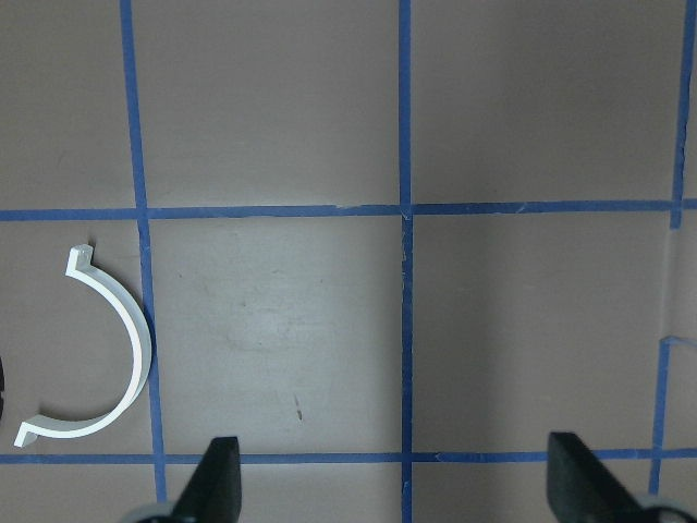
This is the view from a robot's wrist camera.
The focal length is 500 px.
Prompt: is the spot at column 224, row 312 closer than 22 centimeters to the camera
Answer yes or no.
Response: No.

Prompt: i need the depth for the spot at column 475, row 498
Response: 49.6 centimeters or so.

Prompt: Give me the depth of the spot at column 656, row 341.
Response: It's about 47.1 centimeters away.

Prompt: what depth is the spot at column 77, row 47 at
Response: Somewhere near 44.0 centimeters.

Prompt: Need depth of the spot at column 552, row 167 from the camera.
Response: Around 44.9 centimeters.

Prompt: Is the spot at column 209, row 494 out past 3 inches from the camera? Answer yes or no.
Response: Yes.

